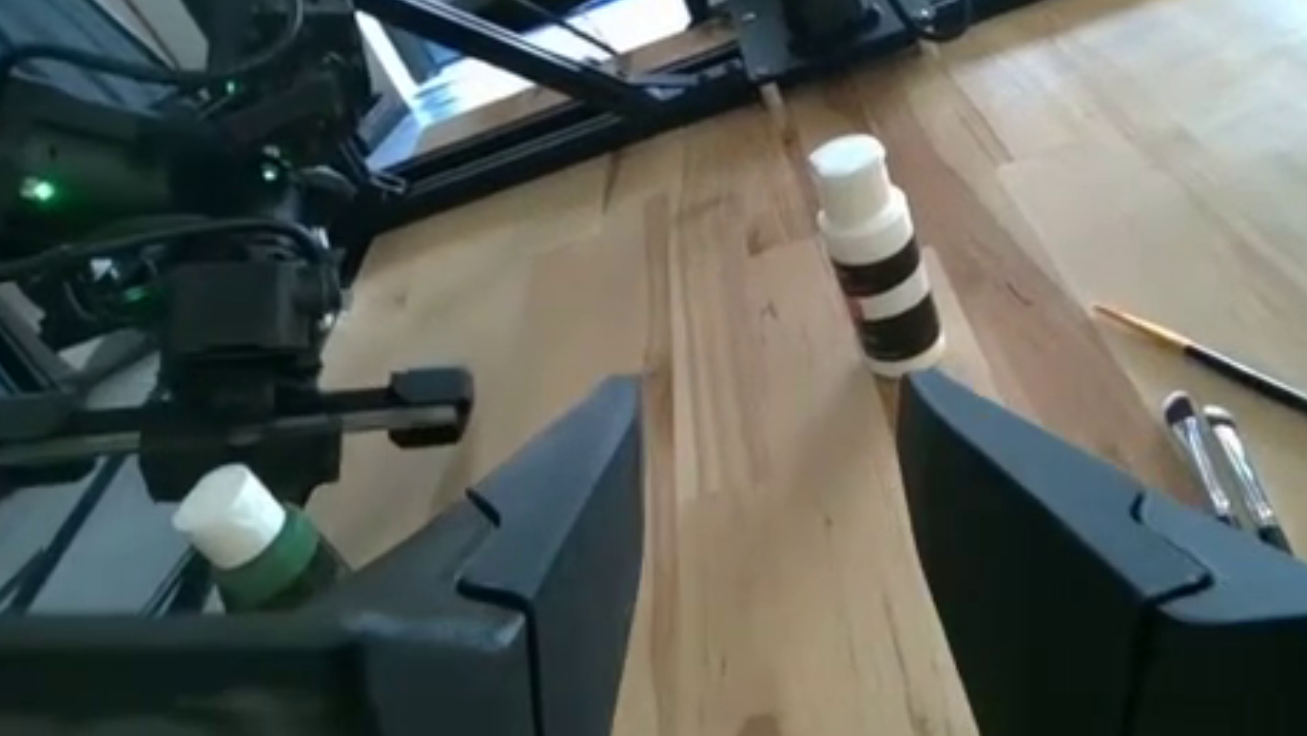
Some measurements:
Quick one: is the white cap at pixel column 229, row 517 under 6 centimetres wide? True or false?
true

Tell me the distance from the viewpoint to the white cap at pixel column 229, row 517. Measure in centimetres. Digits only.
29.5

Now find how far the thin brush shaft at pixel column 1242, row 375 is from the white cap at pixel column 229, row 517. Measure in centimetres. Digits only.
34.1

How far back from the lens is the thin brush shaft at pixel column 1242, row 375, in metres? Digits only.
0.316

